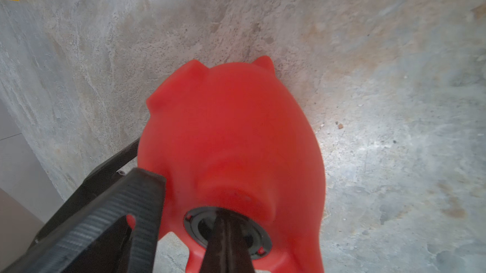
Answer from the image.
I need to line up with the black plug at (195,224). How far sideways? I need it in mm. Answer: 15 millimeters to the left, approximately.
